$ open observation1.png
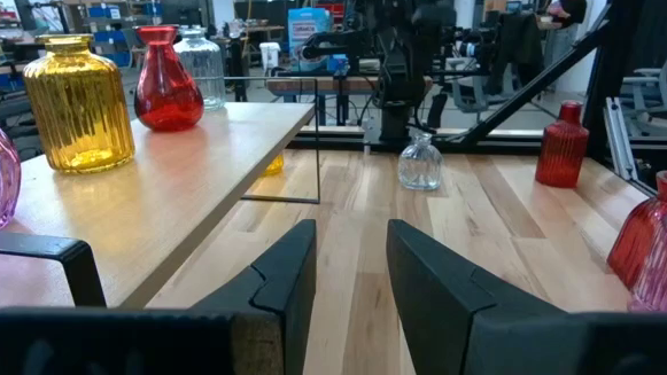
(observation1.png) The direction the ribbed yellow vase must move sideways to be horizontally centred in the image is right.
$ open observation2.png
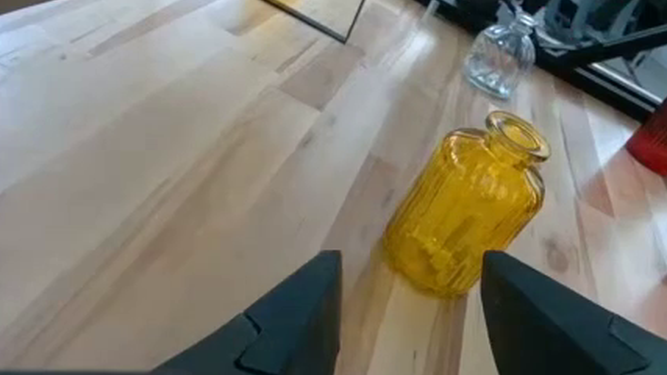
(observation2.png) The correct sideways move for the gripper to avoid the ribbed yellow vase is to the left.
